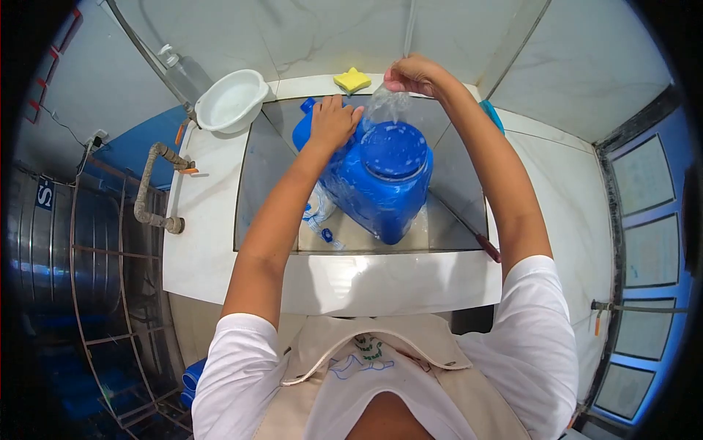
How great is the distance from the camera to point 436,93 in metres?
0.274

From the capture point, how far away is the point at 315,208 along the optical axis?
2.897 feet

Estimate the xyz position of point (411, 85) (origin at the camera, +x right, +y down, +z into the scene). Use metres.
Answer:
(0.091, -0.221, 0.318)

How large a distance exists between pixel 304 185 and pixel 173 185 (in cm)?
49.5

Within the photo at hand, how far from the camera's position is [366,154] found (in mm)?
387

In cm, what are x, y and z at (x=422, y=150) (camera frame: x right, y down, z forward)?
(11.5, -12.1, 37.0)

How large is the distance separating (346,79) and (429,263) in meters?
0.494

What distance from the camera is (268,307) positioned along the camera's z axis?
0.740ft

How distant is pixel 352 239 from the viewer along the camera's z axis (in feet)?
2.874

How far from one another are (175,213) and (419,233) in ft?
2.800

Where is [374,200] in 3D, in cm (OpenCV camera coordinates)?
(3.4, -3.7, 43.1)

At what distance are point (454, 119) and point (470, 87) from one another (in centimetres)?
45.0

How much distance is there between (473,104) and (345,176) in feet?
0.932

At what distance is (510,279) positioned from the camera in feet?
0.639

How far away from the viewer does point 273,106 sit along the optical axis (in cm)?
55.5

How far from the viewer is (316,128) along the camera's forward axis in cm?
37.5

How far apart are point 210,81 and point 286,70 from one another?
0.768 ft

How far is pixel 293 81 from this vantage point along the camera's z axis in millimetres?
545
